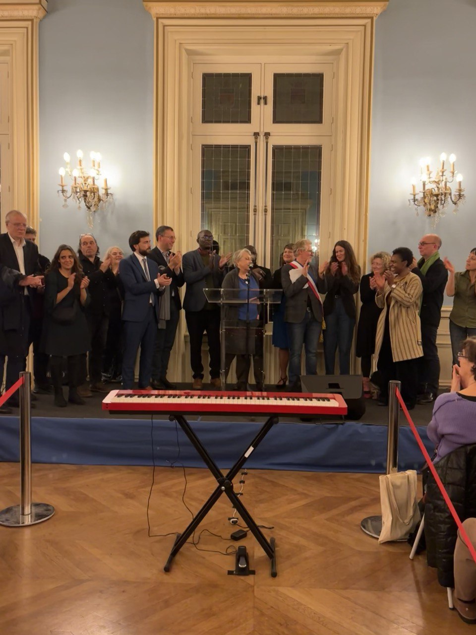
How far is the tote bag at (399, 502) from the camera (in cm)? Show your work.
Edges: (399, 471), (399, 540)
Actual span: about 37.0 cm
Span in the image = 540 - 471 = 69 px
Focal length: about 600 px
Depth = focal length * actual span / span in the image = 600 * 37.0 / 69 = 321.7 cm
